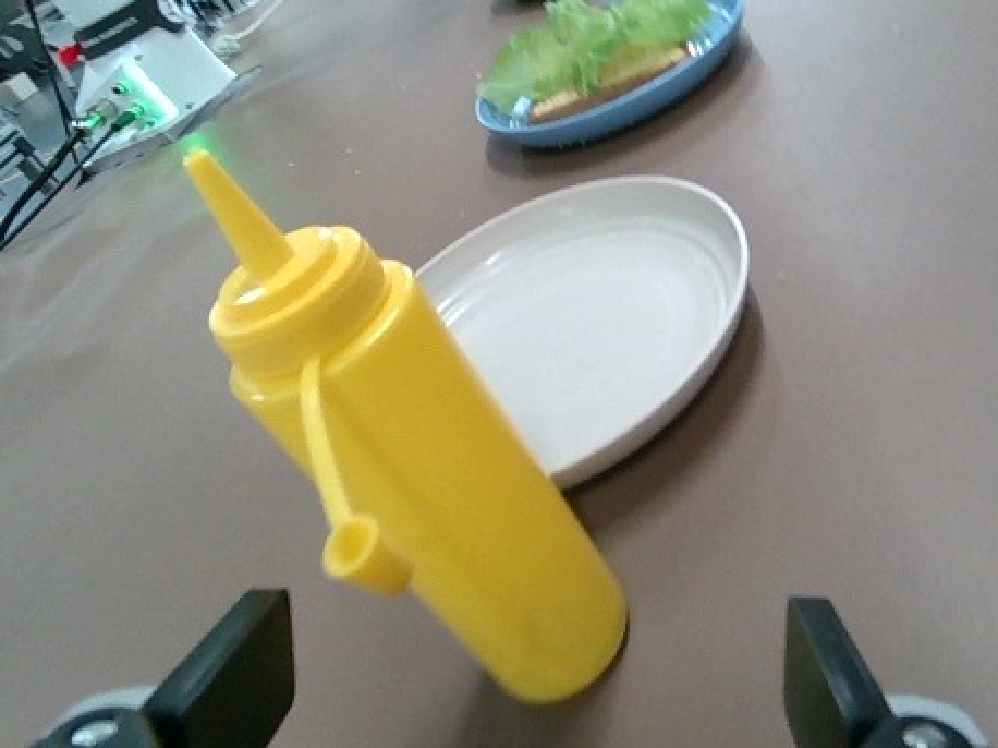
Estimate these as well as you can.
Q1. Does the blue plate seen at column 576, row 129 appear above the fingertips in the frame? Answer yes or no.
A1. yes

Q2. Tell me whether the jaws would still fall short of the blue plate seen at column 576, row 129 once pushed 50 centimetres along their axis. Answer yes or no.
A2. no

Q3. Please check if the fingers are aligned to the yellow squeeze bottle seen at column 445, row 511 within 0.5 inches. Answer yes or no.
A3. no

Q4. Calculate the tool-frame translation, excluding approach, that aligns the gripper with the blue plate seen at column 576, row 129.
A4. left 0.2 centimetres / up 12.6 centimetres

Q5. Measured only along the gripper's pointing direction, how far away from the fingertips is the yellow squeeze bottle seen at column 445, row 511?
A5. 2.7 centimetres

